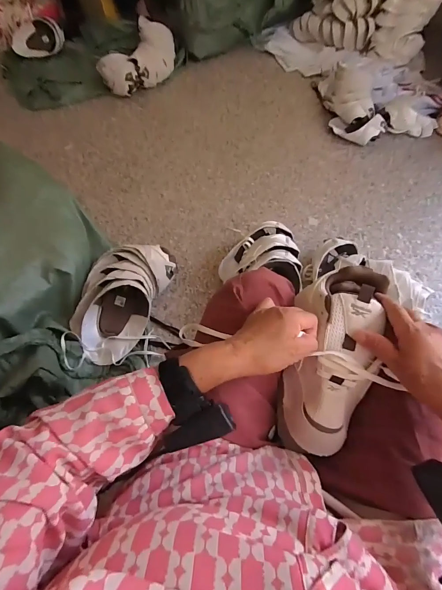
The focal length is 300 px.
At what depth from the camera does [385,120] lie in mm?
1150

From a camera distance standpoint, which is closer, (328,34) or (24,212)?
(24,212)

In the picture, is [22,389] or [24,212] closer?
[22,389]

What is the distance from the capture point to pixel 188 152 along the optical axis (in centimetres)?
116.0

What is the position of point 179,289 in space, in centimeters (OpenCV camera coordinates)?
(-12.6, -1.7, 91.4)

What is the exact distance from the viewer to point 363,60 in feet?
4.439

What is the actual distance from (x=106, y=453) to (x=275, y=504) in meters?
0.162

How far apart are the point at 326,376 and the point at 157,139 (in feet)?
3.790

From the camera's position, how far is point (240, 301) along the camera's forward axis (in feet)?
1.335

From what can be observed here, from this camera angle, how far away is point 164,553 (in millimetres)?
218

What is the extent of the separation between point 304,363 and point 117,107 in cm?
138.2

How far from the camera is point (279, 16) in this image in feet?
4.449

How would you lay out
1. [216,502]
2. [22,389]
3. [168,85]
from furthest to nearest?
[168,85], [22,389], [216,502]

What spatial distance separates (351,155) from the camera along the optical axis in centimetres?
116.8

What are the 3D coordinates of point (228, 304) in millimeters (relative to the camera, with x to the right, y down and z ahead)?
(10, 14, 419)

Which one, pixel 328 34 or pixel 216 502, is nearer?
pixel 216 502

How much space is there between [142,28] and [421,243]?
1448 mm

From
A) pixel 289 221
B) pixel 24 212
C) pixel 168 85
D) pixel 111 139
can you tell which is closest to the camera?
pixel 24 212

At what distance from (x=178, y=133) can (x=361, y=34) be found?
973mm

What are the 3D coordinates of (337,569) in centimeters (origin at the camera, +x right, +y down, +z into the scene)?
(8.1, 19.2, 21.2)

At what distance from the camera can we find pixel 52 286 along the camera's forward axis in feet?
2.568

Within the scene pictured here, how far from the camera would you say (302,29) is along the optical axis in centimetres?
143.6

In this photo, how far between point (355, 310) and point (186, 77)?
1.473 metres
